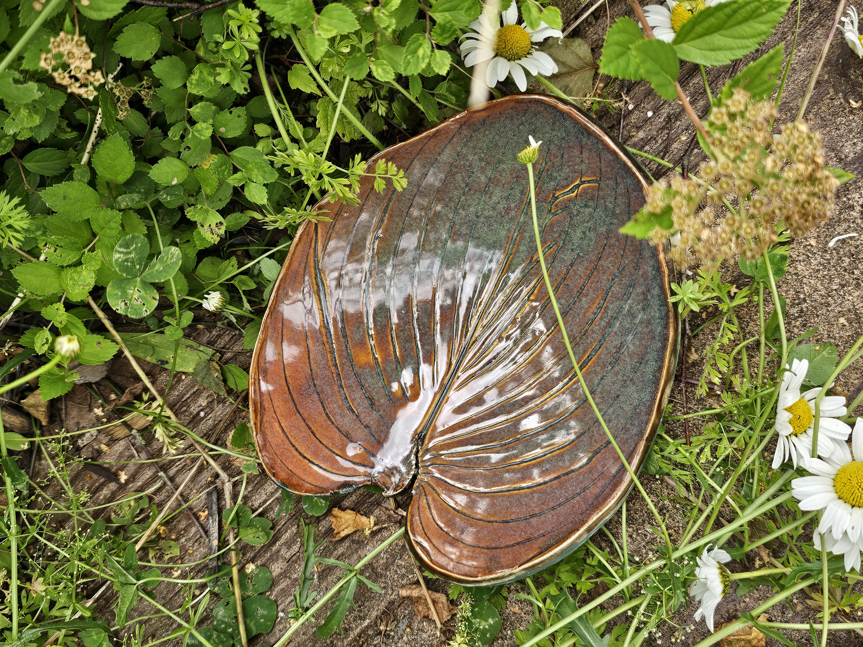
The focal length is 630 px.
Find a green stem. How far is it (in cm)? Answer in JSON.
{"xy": [577, 369], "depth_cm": 29.7}
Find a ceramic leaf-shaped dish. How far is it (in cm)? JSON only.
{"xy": [474, 341], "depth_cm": 33.9}
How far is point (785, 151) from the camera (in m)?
0.234
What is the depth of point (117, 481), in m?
0.405
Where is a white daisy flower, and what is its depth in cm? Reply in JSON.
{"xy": [804, 419], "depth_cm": 30.9}
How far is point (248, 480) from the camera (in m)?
0.402
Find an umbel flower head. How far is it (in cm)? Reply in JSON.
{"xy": [745, 186], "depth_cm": 23.0}
